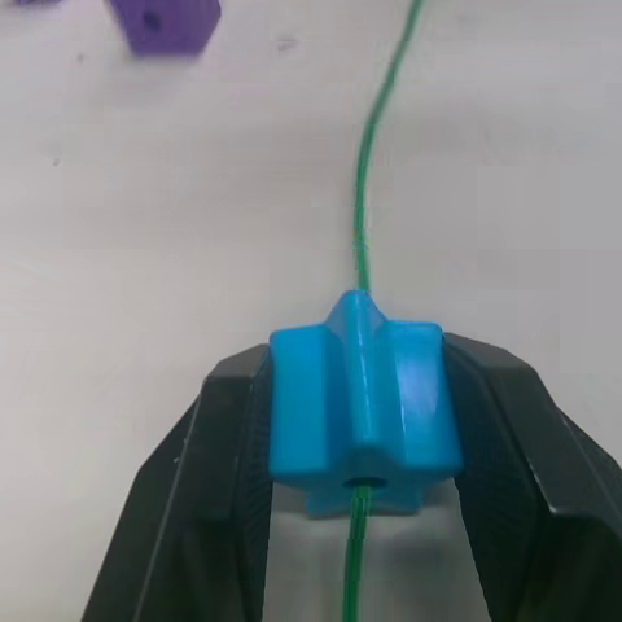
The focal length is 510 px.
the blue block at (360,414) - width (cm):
2.9
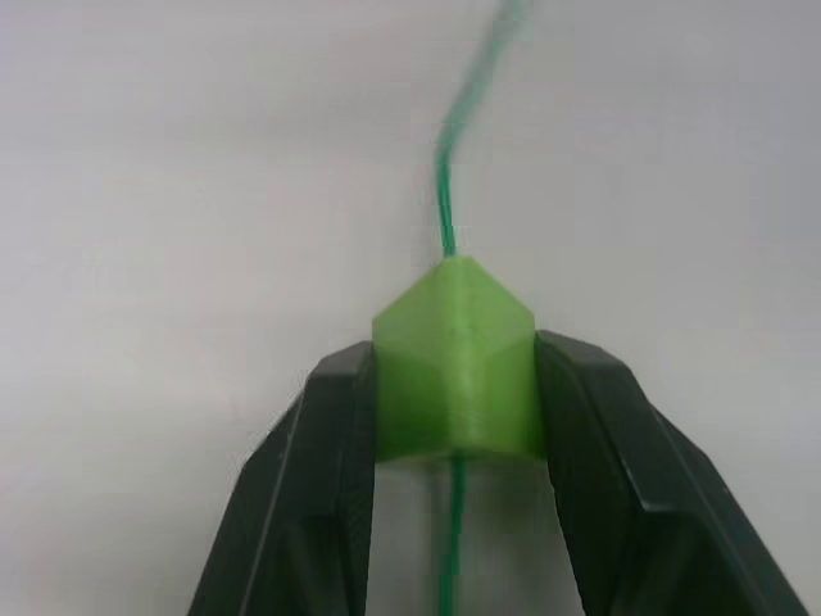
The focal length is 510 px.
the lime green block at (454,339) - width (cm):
2.8
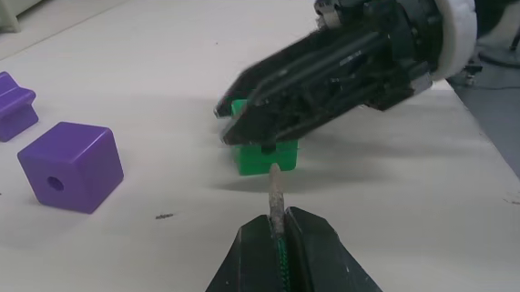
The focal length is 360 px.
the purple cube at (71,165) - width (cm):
4.2
